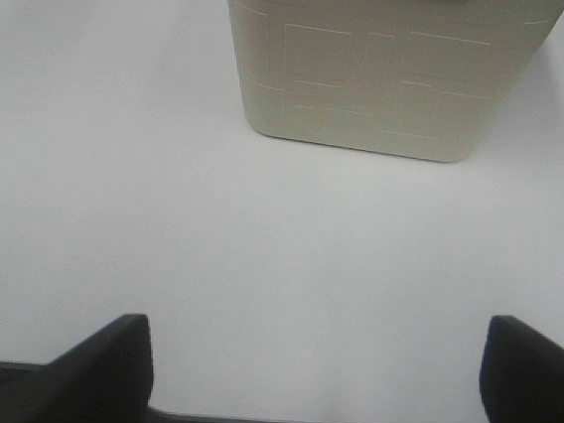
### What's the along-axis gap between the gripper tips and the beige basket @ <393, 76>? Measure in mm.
around 284 mm

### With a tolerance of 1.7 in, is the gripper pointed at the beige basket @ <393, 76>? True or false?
false

